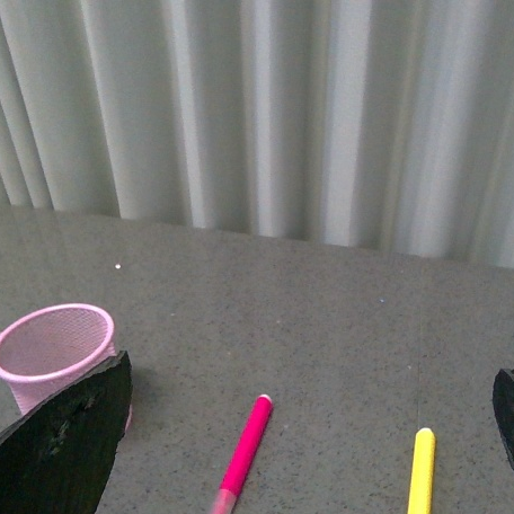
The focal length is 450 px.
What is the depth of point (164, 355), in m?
0.47
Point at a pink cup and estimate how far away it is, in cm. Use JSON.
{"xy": [55, 344], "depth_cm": 38.6}
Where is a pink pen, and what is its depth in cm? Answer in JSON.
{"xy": [248, 444], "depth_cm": 36.1}
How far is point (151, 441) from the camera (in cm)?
37.7
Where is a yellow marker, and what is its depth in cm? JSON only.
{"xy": [424, 461], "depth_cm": 34.8}
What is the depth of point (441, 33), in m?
0.53
